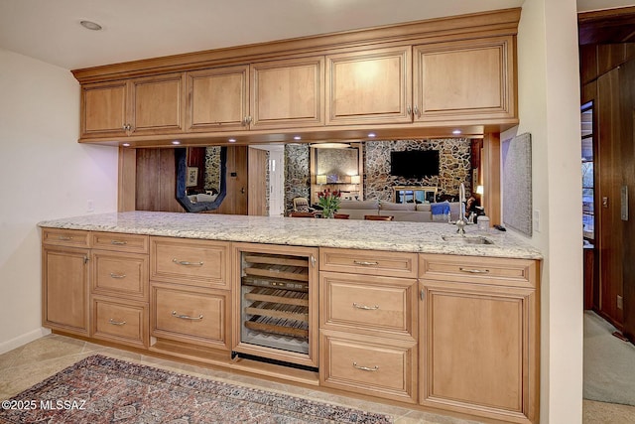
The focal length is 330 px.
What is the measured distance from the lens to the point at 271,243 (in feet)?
6.76

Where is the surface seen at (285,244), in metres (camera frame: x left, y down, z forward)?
(0.20, 0.20, 2.03)

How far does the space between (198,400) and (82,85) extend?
9.37 ft

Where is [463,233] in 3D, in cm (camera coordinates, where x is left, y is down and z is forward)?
(-96, 14, 218)

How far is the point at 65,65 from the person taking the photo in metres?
2.81

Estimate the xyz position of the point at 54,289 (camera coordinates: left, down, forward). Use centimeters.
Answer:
(213, 63, 270)

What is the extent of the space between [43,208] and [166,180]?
1097 mm

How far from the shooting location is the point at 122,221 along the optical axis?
2.70m

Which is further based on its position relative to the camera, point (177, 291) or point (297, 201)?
point (297, 201)

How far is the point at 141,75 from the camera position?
9.10 ft

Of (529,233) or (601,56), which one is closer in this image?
(529,233)

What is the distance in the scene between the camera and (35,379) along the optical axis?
2.14 m

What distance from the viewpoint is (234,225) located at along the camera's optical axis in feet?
8.33

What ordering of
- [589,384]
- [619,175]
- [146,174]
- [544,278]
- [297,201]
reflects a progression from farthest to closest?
[297,201], [146,174], [619,175], [589,384], [544,278]

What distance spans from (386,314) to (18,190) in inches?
114

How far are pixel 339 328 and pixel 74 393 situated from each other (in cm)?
163

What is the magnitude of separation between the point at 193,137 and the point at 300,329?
1683 mm

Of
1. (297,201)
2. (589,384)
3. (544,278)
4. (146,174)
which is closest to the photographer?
(544,278)

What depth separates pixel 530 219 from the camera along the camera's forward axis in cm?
176

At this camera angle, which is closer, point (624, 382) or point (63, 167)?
point (624, 382)

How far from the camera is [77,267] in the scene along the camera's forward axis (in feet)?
8.52

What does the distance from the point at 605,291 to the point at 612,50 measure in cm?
206

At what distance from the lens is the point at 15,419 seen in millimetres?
1773
